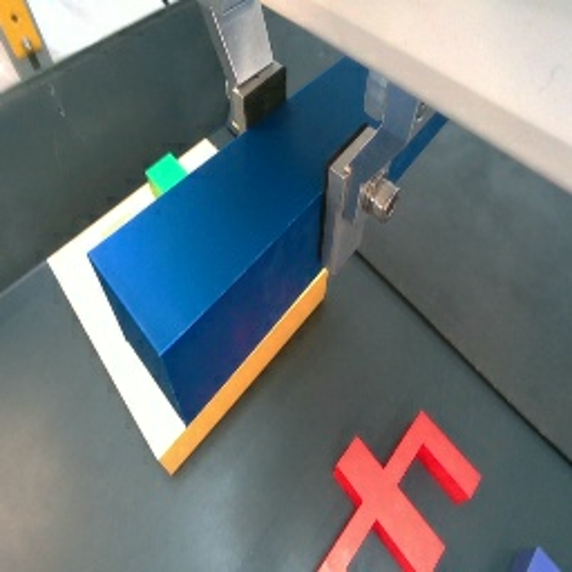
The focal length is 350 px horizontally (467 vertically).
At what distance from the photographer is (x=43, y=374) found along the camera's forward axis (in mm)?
388

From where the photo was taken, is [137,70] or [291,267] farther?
[137,70]

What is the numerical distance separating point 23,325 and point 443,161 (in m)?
0.514

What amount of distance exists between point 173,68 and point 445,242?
397 mm

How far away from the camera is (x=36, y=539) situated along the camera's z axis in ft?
1.051

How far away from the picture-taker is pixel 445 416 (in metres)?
0.375

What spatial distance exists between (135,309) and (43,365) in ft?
1.246

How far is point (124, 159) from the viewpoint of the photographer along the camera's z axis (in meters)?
0.481

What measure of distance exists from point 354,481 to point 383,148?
26.3cm

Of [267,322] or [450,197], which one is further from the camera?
[450,197]

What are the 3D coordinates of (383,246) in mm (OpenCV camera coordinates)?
(131, -37, 440)

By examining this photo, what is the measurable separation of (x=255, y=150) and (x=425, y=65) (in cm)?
7.9

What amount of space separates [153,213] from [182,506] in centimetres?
28.7

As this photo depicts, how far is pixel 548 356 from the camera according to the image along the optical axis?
35.4cm

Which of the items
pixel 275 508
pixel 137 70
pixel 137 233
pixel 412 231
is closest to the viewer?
pixel 137 233

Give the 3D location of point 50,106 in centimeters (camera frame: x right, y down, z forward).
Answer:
(-26.8, -15.7, 40.3)

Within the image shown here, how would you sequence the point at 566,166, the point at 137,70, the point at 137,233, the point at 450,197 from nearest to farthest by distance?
the point at 566,166 → the point at 137,233 → the point at 450,197 → the point at 137,70

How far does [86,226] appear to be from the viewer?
0.478 metres

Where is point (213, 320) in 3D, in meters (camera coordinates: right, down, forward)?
(-0.019, 0.008, 0.101)

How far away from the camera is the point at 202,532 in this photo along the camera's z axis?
0.325 metres

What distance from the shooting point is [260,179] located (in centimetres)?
12.4

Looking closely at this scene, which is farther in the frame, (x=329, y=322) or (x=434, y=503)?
(x=329, y=322)

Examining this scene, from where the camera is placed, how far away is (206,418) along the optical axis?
0.336 meters
